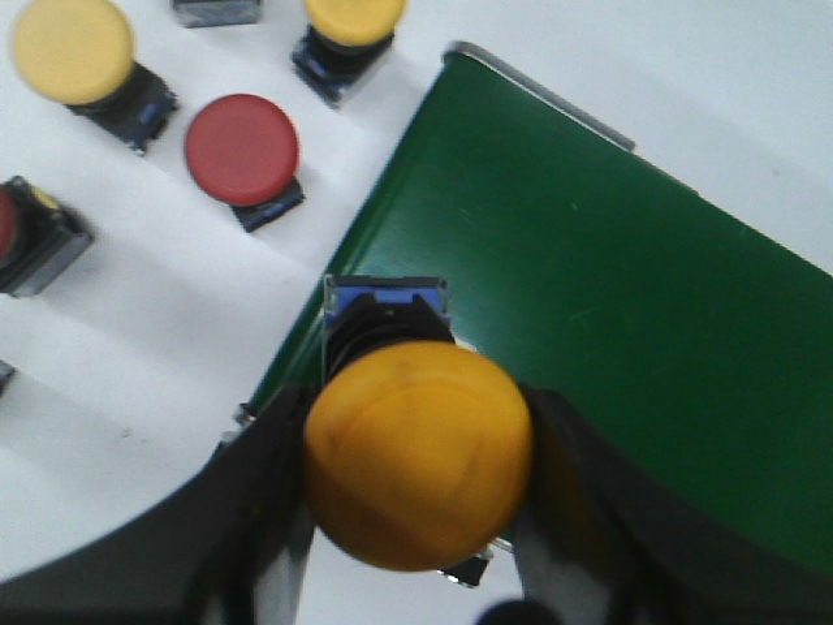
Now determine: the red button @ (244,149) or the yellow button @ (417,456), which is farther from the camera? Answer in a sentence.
Measured from the camera, the farther of the red button @ (244,149) and the yellow button @ (417,456) is the red button.
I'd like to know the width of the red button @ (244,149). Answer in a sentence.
Edge to edge, the red button @ (244,149) spans 3.8 centimetres.
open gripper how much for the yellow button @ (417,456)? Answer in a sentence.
The yellow button @ (417,456) is approximately 3.7 centimetres in width.
